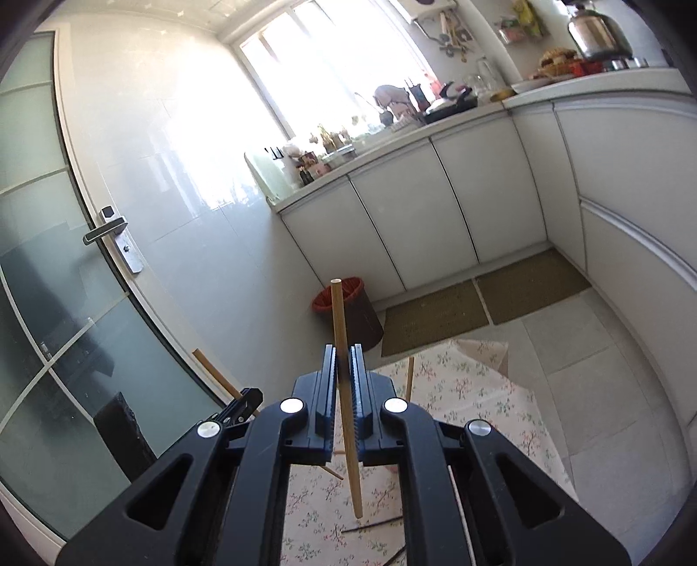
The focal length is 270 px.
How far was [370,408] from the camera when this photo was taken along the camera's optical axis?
0.266 ft

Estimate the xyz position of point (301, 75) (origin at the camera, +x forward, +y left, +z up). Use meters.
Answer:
(1.417, 0.295, 1.470)

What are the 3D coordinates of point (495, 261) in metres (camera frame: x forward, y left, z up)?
(1.180, -0.747, 0.132)

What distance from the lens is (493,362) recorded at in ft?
2.014

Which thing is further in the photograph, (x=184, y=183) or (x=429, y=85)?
(x=429, y=85)

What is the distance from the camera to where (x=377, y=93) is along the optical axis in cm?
113.2

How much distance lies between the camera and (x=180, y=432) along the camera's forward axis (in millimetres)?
439

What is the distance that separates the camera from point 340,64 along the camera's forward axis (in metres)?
1.332

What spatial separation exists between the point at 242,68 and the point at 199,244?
1.627 m

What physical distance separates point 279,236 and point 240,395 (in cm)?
107.7

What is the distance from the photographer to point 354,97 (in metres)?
1.436

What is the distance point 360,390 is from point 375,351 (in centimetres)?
116.5

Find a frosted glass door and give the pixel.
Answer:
(57,278)

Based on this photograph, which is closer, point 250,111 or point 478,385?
point 478,385

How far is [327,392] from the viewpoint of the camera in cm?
9.0

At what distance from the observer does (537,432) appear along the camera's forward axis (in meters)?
0.341

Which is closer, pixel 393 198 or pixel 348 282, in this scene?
pixel 393 198

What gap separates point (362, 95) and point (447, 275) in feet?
4.150
